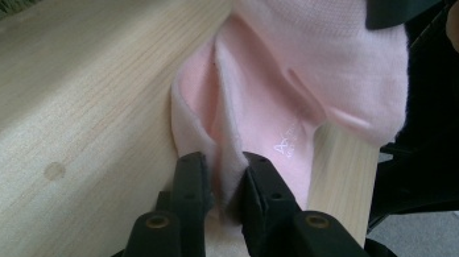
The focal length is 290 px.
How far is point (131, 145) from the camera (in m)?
0.108
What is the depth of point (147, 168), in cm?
10.9
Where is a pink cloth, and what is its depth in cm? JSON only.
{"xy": [293, 69], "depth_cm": 10.9}
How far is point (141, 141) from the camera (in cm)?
11.1
